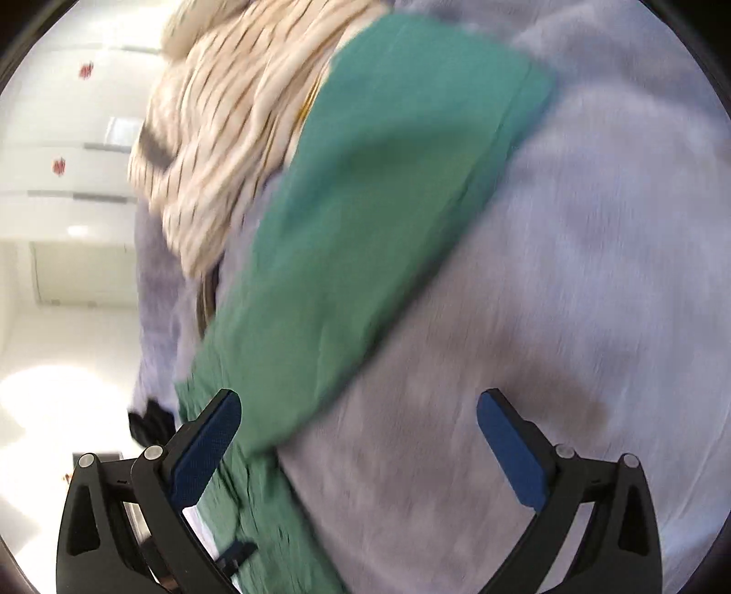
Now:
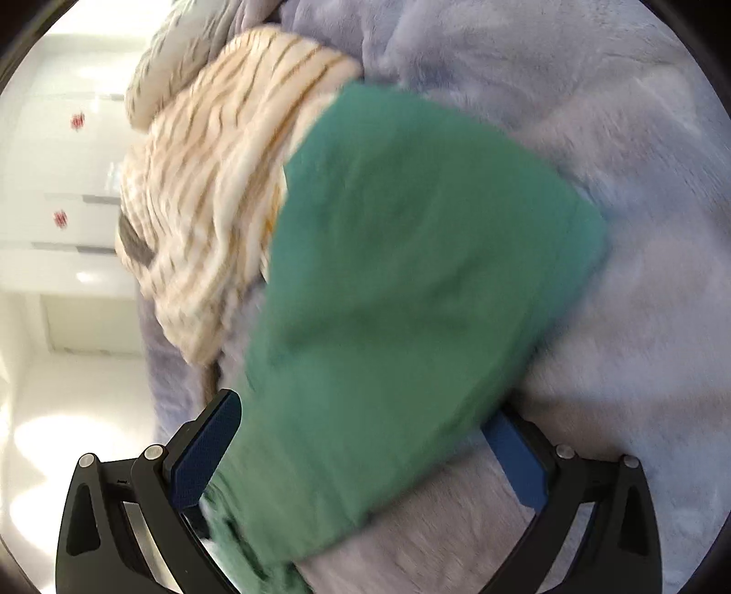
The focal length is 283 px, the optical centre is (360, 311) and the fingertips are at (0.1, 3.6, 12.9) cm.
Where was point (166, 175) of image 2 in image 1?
[210, 77]
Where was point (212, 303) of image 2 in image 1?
[229, 191]
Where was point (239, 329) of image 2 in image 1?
[249, 220]
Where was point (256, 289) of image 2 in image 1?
[274, 176]
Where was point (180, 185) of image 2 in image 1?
[223, 83]
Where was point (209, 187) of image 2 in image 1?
[250, 85]
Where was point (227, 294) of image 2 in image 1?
[245, 184]
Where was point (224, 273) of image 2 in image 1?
[249, 156]
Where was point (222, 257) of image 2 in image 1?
[252, 139]
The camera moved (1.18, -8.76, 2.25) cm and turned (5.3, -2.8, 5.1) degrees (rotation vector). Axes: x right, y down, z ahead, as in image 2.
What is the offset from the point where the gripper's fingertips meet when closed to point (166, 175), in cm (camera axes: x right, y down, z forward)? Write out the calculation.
Same point in image 1: (210, 77)
Lens distortion: too large to triangulate
Depth: about 18.9 cm
Right of the camera: about -17.7 cm
Down from the camera: about -12.3 cm
From the fingertips = (right, down, depth) - fingertips = (-17.7, -12.3, 18.9) - (0.1, 3.6, 12.9) = (-17.8, -15.9, 6.0) cm
Between the fingers? no
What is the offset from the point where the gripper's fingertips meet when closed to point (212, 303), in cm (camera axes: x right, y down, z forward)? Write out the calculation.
Same point in image 1: (229, 191)
Lens distortion: too large to triangulate
Depth: about 29.0 cm
Right of the camera: about -16.9 cm
Down from the camera: about -0.9 cm
From the fingertips = (right, down, depth) - fingertips = (-16.9, -0.9, 29.0) - (0.1, 3.6, 12.9) = (-17.0, -4.5, 16.1) cm
Between the fingers? no
